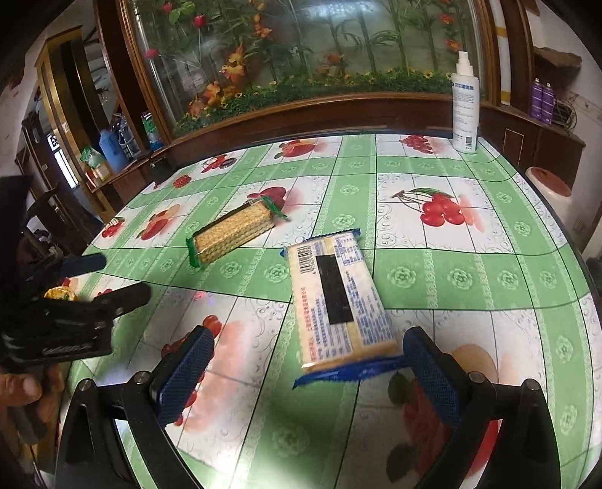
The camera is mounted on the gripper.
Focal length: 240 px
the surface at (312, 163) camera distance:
13.5 inches.
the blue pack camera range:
5.6 inches.
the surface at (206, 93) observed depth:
39.0 inches.
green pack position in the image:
(236, 232)
